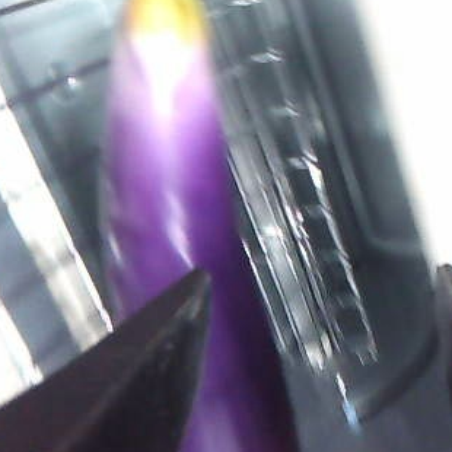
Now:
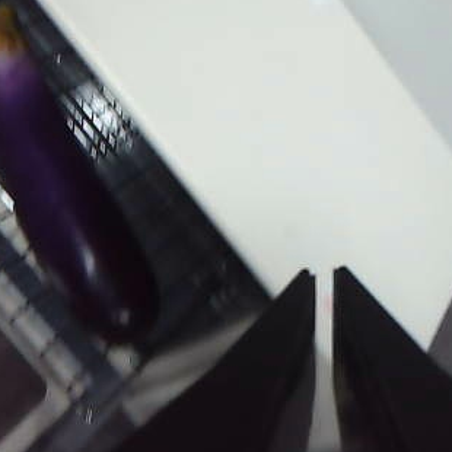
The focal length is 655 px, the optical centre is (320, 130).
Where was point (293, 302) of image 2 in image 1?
on the gripper
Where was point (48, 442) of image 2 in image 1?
out of view
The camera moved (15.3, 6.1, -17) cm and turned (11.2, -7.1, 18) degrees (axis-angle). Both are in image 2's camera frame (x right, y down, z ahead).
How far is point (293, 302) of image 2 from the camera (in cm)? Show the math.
Match in image 1: it moves with the camera, so can't triangulate
Depth ≈ 10.3 cm
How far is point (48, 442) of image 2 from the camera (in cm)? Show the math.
Match in image 1: out of view, so can't triangulate
Depth ≈ 38.8 cm
